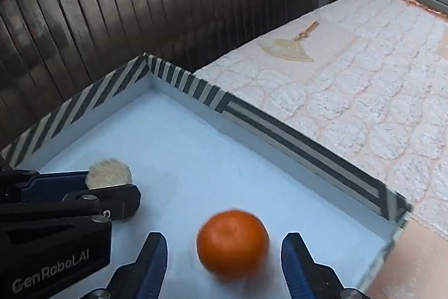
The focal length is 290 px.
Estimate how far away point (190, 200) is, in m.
0.17
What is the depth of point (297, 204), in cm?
16.1
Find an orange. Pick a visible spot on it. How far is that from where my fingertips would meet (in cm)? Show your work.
Where the fingertips would meet: pixel (221, 247), depth ≈ 12.9 cm
Orange: pixel (234, 239), depth ≈ 12.2 cm
Forward = object depth - fingertip depth = 12.2 - 12.9 = -0.7 cm
Right of the fingertips ≈ 0.6 cm
Down from the fingertips ≈ -0.5 cm
Straight-line distance = √(forward² + right² + down²) = √((-0.7)² + 0.6² + (-0.5)²) = 1.0 cm
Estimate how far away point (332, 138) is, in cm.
19.1
